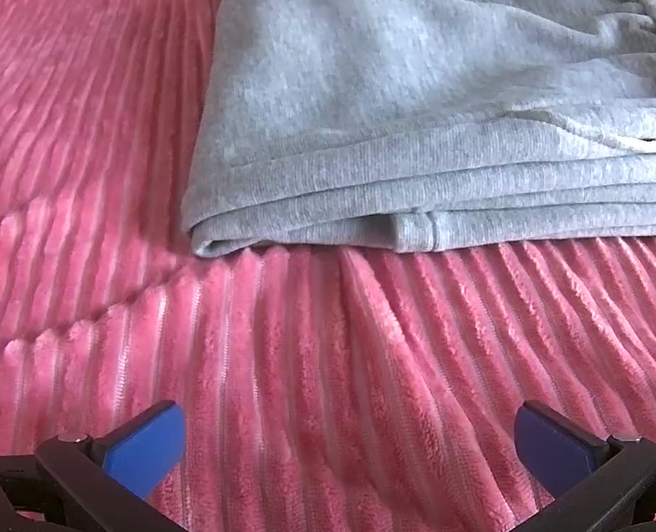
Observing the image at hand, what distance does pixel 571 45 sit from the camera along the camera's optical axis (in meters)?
0.285

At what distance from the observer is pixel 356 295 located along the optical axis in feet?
0.688

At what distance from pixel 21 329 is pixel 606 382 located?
0.240m

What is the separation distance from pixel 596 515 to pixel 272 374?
0.137 metres

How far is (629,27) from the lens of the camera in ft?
0.945

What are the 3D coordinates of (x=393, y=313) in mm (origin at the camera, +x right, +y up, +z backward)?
(25, -18, -204)

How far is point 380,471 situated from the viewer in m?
0.166

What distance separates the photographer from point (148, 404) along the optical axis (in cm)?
17.9

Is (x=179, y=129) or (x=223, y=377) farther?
(x=179, y=129)

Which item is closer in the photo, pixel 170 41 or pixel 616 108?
pixel 616 108

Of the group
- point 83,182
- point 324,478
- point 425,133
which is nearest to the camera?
point 324,478

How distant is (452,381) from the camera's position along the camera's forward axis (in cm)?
19.3

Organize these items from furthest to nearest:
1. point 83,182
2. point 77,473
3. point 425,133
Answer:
point 83,182
point 425,133
point 77,473

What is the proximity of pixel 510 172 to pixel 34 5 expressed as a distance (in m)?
0.480

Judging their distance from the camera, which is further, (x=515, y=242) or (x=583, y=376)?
(x=515, y=242)

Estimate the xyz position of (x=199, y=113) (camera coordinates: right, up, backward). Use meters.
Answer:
(-0.074, 0.088, -0.294)

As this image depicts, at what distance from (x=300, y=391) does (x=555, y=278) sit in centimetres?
12.6

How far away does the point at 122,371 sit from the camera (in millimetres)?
187

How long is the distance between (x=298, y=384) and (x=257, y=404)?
0.055ft

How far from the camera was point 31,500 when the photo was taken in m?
0.082

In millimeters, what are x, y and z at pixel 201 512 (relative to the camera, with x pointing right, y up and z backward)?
(-41, -78, -154)

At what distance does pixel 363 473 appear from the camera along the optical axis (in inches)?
6.56

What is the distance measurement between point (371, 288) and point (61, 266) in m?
0.137
